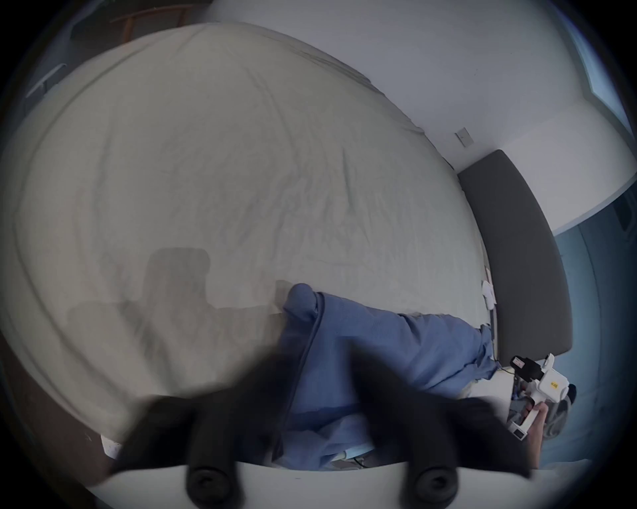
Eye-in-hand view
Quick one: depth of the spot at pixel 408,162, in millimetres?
370mm
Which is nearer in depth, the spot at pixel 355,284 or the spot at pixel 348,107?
the spot at pixel 355,284
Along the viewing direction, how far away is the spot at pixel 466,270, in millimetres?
483mm
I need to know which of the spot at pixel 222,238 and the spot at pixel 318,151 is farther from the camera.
the spot at pixel 318,151
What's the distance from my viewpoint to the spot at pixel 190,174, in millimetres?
109mm
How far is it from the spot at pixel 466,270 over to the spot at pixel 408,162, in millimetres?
389mm
